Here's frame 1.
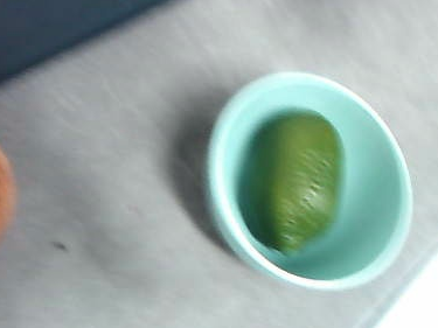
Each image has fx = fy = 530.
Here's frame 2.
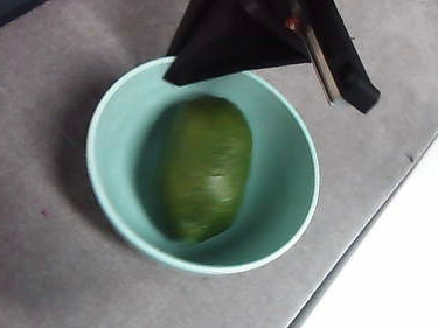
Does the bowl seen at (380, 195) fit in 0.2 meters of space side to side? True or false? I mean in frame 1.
True
